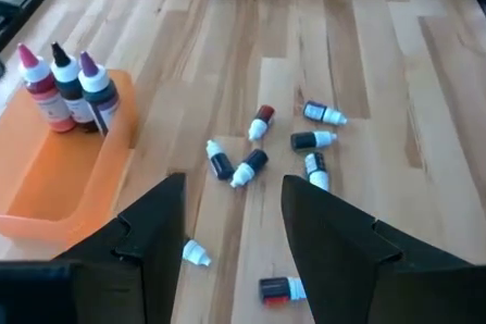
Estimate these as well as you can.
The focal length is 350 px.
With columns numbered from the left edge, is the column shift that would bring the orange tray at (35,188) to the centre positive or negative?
positive
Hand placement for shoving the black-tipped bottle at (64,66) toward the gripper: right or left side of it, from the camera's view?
left
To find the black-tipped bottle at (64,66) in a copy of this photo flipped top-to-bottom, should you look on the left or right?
left
